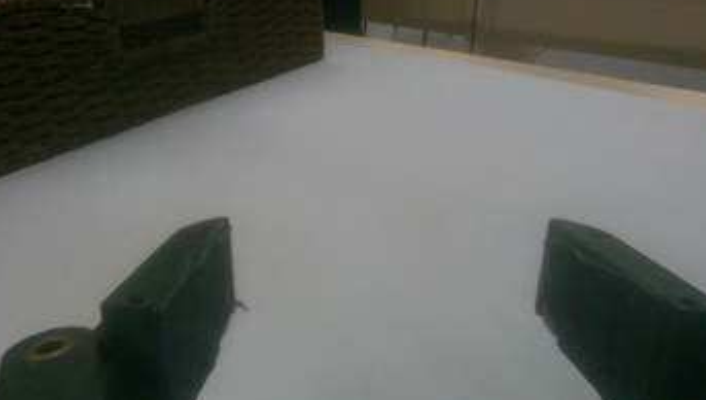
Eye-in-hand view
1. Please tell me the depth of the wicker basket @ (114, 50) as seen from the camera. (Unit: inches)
around 14.6 inches
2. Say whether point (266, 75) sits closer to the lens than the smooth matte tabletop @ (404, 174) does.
no
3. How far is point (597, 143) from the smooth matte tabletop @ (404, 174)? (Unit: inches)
around 5.6 inches
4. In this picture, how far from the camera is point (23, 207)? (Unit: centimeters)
around 30.0 centimeters
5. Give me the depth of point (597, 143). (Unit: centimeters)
around 32.0 centimeters
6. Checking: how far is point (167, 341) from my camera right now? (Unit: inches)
around 2.6 inches
